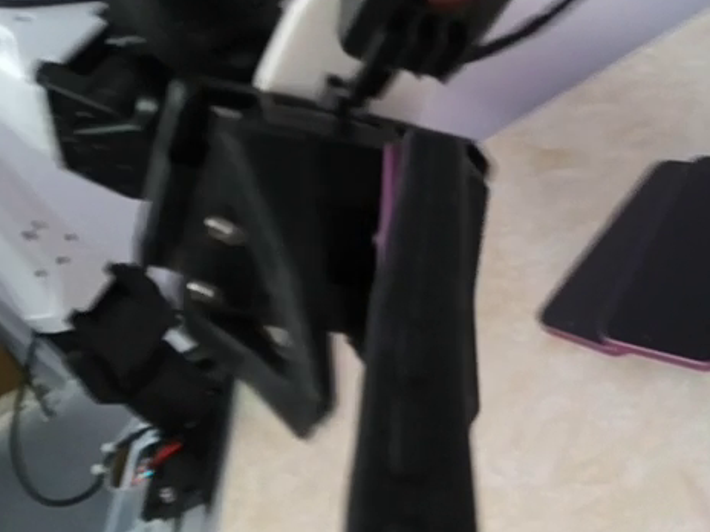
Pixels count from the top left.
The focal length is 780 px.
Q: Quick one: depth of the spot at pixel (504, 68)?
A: 69.5 centimeters
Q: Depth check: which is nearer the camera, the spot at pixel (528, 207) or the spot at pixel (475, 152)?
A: the spot at pixel (475, 152)
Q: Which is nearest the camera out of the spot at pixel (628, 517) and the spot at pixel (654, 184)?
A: the spot at pixel (628, 517)
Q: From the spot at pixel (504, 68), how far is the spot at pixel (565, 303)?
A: 31.8 centimeters
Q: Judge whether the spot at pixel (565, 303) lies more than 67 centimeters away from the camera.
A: no
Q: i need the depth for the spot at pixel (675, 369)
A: 37.9 centimeters
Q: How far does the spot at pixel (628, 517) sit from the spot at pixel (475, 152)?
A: 19.5 centimeters
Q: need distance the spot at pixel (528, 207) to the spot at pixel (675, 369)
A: 21.7 centimeters
